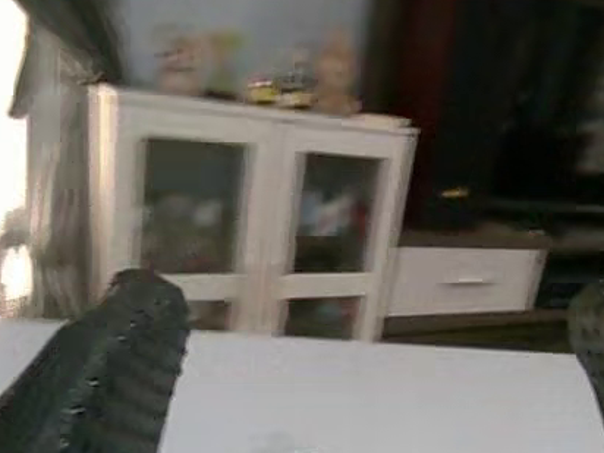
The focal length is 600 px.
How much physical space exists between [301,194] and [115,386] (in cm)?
123.9

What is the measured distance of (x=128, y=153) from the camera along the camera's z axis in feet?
3.705

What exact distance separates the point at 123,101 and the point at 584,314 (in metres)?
1.084

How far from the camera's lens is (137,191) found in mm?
1166

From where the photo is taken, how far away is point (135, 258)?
1.197 m

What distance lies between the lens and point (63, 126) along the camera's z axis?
1.297 meters

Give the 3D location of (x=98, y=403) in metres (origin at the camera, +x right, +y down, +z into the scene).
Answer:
(-0.023, 0.020, 0.068)

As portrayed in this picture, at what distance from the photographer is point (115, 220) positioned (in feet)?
3.823

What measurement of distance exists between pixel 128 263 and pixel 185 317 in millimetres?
1133

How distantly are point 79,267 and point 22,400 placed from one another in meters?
1.341

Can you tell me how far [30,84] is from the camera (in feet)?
4.218

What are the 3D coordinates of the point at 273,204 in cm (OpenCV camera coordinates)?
(-5.8, -4.5, 125.9)

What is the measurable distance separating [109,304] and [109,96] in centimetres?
110.6

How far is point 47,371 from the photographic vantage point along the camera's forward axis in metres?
0.068

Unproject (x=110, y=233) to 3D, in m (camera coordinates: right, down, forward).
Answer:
(-0.368, 0.016, 1.172)

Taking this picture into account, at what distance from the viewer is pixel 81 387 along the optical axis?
6.6 centimetres

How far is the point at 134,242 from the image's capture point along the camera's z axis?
118.6cm
